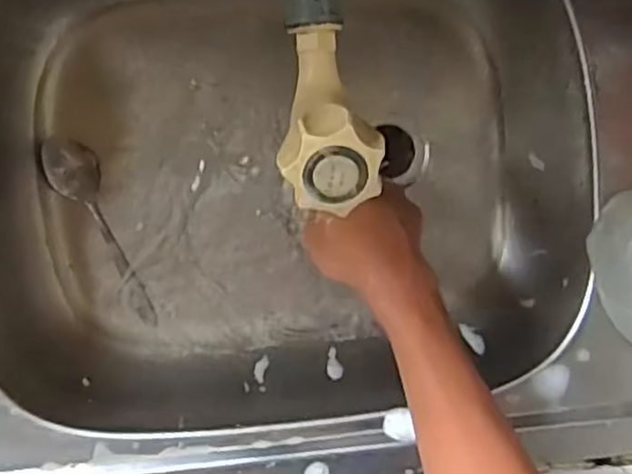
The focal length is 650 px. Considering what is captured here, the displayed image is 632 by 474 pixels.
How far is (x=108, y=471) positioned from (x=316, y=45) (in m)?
0.33

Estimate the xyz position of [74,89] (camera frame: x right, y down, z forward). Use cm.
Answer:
(-20.8, -12.9, 55.3)

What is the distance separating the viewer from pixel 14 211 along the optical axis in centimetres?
53.3

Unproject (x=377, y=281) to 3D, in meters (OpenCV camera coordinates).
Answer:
(0.039, 0.026, 0.425)

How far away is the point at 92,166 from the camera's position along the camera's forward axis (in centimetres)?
55.9

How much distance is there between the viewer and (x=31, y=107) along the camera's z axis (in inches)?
21.67

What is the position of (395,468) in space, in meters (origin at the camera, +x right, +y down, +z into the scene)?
(0.055, 0.159, 0.480)

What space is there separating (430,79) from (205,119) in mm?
204

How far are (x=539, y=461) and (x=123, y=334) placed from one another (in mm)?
346

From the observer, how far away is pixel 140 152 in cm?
56.7

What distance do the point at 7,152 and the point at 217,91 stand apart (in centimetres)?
17.8

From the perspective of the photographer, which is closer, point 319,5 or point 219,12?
point 319,5

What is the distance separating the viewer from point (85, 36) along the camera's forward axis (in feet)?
1.80

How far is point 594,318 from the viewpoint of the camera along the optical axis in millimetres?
482

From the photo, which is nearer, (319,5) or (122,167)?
(319,5)

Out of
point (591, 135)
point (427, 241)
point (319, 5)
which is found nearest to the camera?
point (319, 5)

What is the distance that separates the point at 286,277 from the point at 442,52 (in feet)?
0.80

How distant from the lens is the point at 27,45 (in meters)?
0.53

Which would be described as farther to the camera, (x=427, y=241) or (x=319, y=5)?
(x=427, y=241)

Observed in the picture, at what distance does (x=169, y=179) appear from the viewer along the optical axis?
0.57 meters

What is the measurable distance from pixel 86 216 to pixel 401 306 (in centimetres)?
29.9

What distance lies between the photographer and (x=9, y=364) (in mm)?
495

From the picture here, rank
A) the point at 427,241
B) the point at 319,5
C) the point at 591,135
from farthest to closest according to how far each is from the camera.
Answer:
the point at 427,241 → the point at 591,135 → the point at 319,5
